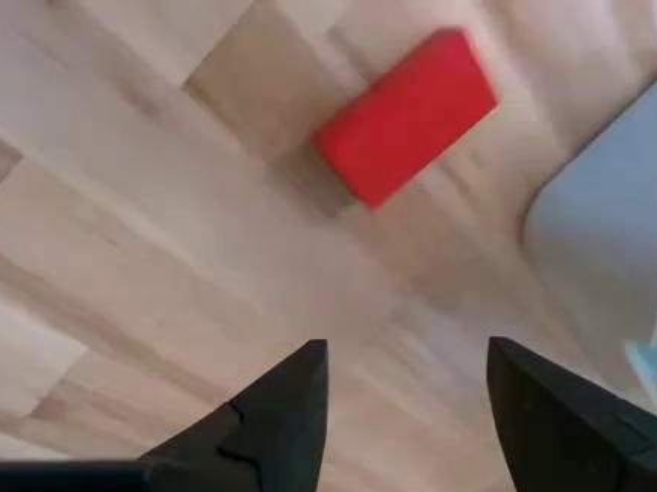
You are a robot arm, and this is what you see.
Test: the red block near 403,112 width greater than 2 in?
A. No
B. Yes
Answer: A.
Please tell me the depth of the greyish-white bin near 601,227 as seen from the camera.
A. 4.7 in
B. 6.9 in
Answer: B.
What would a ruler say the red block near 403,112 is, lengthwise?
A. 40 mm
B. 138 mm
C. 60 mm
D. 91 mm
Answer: C.
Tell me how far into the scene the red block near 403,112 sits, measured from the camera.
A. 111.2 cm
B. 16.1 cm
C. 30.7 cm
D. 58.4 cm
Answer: B.
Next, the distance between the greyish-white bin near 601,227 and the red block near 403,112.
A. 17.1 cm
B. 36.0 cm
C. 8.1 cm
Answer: C.
